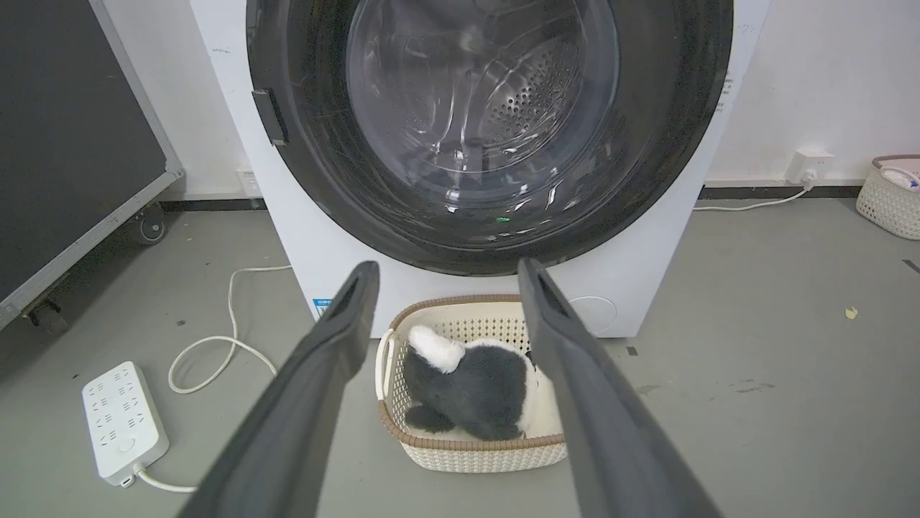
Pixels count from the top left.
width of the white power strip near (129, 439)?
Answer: 11.0 centimeters.
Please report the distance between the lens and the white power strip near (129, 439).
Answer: 54.5 centimeters.
